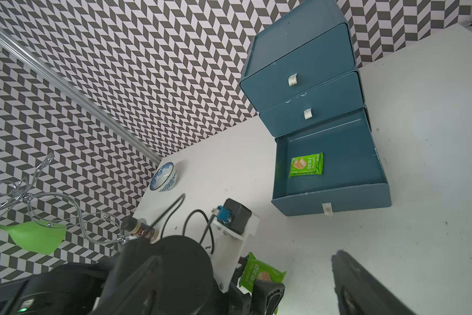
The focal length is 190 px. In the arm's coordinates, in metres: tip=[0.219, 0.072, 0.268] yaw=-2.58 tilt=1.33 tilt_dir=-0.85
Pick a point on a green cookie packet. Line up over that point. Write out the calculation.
Green cookie packet: pixel (262, 273)
Where the gripper would land: below the picture
Offset right in the picture ~ -0.084 m
Offset up in the picture ~ 0.060 m
Picture right, in the arm's axes = (cos(yaw), sin(yaw)) = (cos(-2.58), sin(-2.58)) = (-0.846, -0.533)
Picture up, in the arm's axes = (-sin(yaw), cos(yaw)) = (0.533, -0.846)
Move = offset right * picture right + offset up * picture up = -0.084 * (-0.846, -0.533) + 0.060 * (0.533, -0.846) = (0.103, -0.006) m
Goal = tip + move = (0.219, 0.072) + (0.103, -0.006) = (0.322, 0.066) m
Length of the move = sqrt(0.103**2 + (-0.006)**2) = 0.103 m
Lined up to begin with (within 0.02 m)? 0.103 >= 0.02, so no
